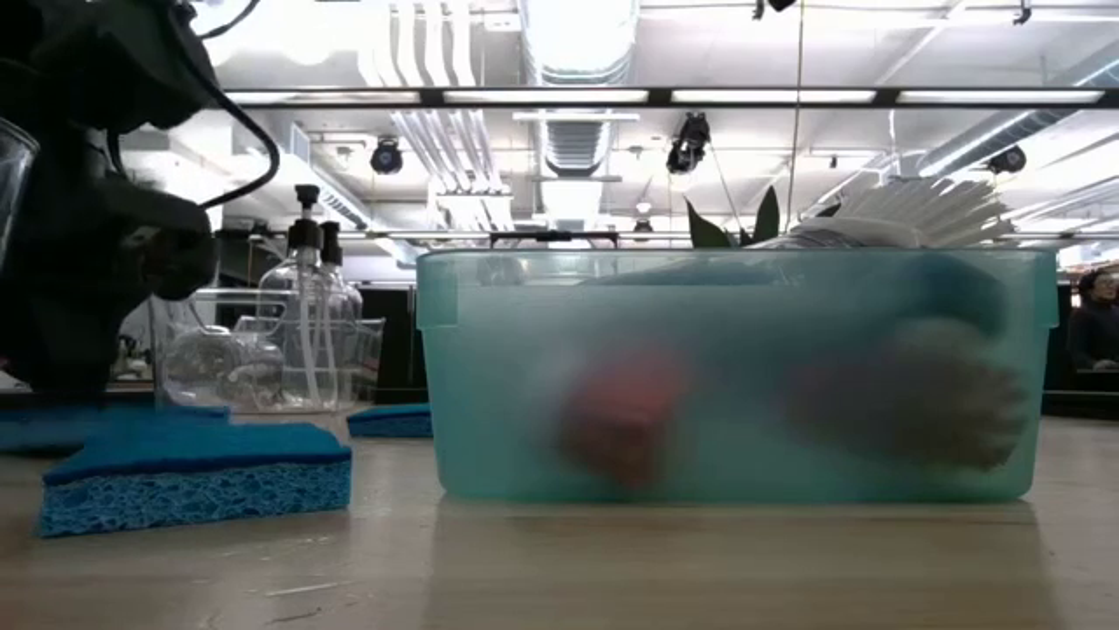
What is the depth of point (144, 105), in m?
0.31
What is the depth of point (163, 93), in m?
0.30
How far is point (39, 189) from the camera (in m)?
0.30
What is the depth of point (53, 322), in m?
0.28
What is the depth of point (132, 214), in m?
0.26
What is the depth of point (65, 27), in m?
0.29
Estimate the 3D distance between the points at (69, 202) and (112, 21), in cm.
9.3
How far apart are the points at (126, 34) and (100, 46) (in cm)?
1.4
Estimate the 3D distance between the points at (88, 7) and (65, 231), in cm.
11.8
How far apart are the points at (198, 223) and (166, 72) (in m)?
0.08
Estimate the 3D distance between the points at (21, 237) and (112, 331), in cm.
6.0
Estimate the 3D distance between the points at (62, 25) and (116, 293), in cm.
13.6
